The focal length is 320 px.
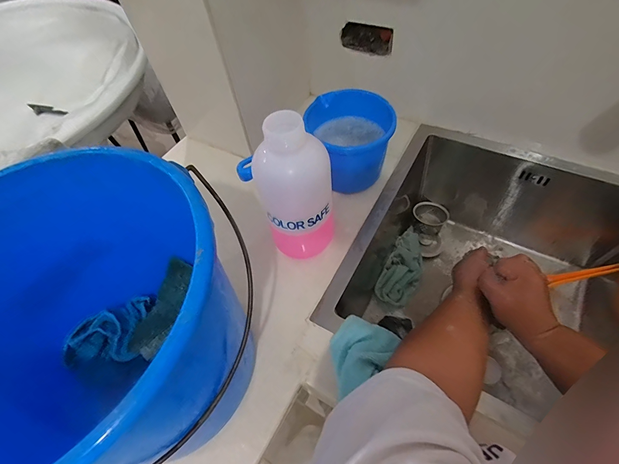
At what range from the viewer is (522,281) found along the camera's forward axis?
0.371 meters

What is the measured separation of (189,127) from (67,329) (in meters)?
0.422

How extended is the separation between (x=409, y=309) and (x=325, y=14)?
23.03 inches

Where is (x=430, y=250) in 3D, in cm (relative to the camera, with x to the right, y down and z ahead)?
(26.5, 3.9, 70.7)

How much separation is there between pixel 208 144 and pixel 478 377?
1.952 feet

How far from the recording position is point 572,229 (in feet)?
2.059

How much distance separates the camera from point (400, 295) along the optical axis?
2.143ft

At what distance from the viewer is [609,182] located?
53.3 centimetres

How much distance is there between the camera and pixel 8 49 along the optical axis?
1.351m

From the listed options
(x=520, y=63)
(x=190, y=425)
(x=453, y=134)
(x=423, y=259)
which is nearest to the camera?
(x=190, y=425)

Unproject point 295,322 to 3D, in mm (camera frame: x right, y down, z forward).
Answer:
(-19, 125, 447)

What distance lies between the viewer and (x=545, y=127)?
55.4cm

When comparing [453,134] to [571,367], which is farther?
[453,134]

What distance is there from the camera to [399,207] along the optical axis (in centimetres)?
76.0

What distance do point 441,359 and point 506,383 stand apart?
0.342m

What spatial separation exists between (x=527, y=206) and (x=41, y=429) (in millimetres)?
801

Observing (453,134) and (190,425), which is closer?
(190,425)

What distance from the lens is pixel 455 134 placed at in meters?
0.618

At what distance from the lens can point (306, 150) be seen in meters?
0.366

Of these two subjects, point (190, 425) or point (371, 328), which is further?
point (371, 328)

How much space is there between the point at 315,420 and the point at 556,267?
57.4cm

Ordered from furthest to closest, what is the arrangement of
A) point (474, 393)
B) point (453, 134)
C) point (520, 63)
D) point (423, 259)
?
point (423, 259)
point (453, 134)
point (520, 63)
point (474, 393)

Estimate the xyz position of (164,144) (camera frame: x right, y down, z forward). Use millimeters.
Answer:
(-923, -558, 2072)
